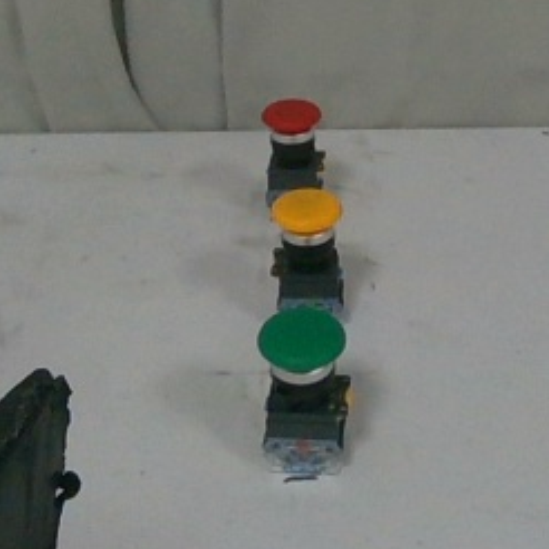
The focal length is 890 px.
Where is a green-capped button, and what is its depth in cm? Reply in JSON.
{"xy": [302, 340], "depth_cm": 38.4}
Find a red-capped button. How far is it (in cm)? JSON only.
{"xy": [286, 117], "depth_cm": 57.2}
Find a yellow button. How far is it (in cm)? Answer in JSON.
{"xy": [302, 213], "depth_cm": 47.0}
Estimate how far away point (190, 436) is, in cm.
44.0
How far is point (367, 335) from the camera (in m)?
0.503
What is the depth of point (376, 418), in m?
0.448
